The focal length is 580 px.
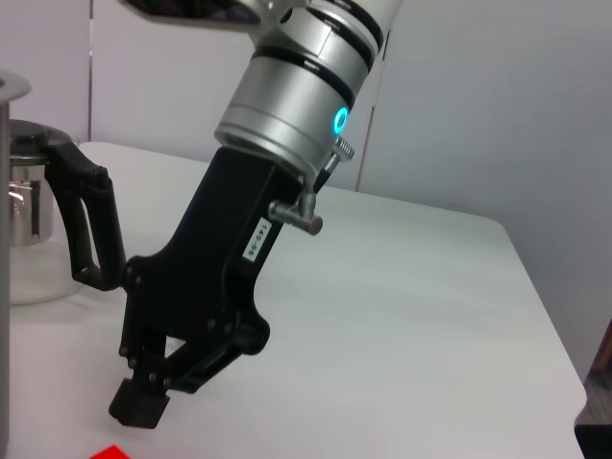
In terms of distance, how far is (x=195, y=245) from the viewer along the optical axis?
0.283 meters

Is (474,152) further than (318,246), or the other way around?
(474,152)

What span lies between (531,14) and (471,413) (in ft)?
1.771

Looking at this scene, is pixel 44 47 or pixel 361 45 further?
pixel 44 47

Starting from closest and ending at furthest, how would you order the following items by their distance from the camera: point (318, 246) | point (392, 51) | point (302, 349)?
point (302, 349) < point (318, 246) < point (392, 51)

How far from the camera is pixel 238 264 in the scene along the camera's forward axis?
0.923 feet

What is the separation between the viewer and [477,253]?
0.682 meters

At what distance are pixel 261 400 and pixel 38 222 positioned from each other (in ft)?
0.711

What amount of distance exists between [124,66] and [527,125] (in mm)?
549

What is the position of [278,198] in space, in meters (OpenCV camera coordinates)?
(-0.014, -0.015, 0.289)

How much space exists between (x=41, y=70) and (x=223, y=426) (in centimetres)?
63.4

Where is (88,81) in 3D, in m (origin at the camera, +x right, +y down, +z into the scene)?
(-0.299, -0.205, 0.813)

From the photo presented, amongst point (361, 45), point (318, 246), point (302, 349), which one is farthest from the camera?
point (318, 246)

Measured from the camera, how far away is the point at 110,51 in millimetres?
800

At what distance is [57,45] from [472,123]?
564 mm

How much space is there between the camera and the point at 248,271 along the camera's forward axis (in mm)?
285

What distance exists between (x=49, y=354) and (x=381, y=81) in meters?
0.557

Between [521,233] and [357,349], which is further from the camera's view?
[521,233]

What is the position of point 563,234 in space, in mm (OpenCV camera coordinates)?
(363, 8, 837)

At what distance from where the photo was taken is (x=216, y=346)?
0.277 metres

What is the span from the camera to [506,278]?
2.069 feet

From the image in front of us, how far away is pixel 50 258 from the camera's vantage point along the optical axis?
499 millimetres

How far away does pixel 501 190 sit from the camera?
824 millimetres
